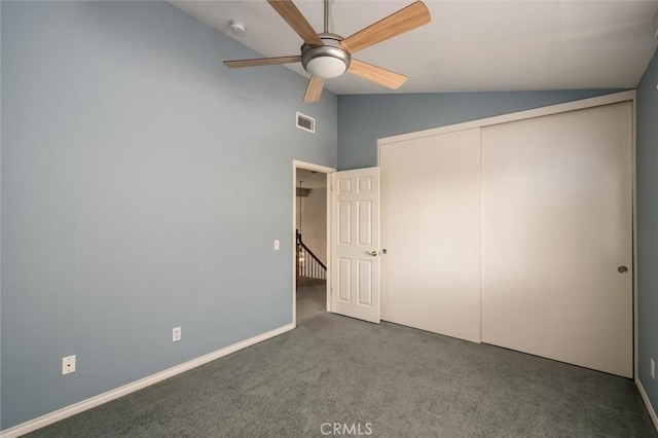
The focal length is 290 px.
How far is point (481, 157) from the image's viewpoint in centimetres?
315

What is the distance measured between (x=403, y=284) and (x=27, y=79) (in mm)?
3773

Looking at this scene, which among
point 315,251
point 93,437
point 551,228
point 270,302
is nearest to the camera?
point 93,437

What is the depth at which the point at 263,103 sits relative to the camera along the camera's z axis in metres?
3.22

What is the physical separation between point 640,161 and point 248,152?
11.1 feet

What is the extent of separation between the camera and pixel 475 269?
10.4ft

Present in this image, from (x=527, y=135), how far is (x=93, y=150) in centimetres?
374

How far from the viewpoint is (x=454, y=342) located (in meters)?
3.17

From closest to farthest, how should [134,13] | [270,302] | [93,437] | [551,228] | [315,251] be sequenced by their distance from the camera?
[93,437] → [134,13] → [551,228] → [270,302] → [315,251]

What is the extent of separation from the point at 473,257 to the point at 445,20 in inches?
90.1

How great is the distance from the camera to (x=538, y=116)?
9.23 feet

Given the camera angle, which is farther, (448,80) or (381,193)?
(381,193)

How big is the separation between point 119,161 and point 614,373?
4.40 m

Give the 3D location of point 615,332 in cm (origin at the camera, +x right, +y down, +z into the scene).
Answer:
(246, 97, 249)

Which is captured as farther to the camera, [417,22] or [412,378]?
[412,378]

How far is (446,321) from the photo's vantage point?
3367mm

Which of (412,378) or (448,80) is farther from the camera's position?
(448,80)

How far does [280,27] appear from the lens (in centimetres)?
257

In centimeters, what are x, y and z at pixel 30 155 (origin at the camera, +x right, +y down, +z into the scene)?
(-186, -39, 181)

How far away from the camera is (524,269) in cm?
290

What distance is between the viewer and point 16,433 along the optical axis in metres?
1.78

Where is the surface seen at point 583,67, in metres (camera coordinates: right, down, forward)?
(1.95, -1.16, 2.23)

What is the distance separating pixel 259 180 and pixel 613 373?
12.2 ft
